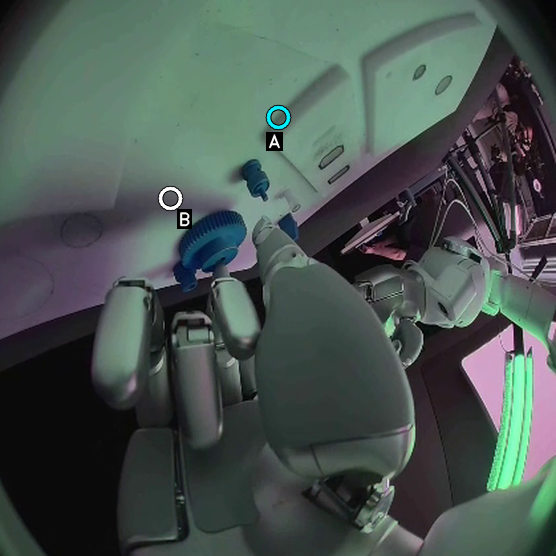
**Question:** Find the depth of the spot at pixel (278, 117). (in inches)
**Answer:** ~3.3 inches

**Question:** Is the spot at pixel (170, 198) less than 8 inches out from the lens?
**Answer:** yes

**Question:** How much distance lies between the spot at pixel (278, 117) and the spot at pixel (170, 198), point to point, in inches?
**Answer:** ~2.7 inches

